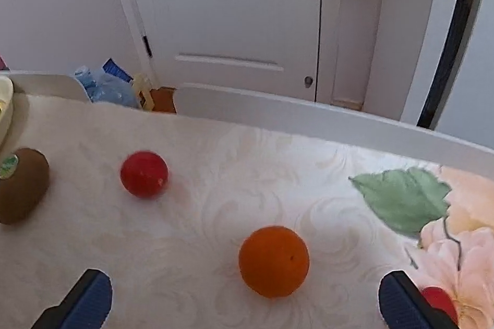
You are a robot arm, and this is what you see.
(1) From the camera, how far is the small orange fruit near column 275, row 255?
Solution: Looks like 5.8 inches.
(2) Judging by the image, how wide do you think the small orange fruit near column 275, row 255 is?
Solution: Just about 1.3 inches.
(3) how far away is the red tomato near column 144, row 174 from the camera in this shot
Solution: Roughly 7.7 inches.
